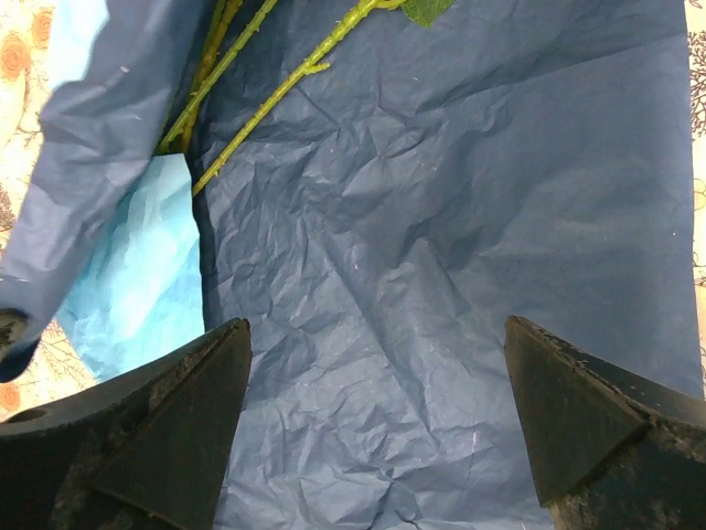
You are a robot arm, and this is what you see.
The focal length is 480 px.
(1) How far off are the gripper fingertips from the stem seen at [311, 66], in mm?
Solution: 191 mm.
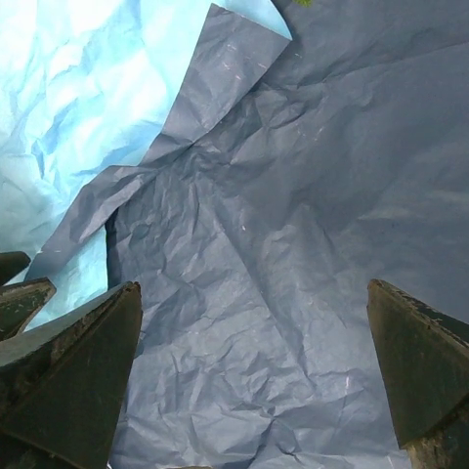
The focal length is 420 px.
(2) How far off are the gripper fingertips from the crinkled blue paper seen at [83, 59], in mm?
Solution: 187 mm.
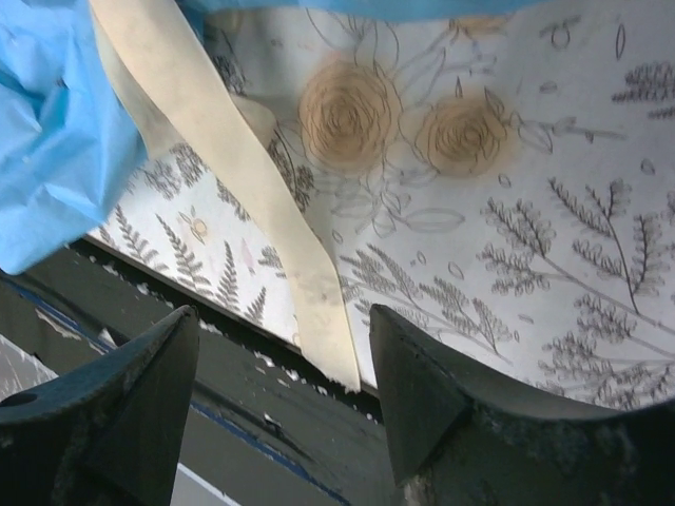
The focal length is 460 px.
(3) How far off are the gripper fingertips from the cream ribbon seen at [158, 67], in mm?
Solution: 86 mm.
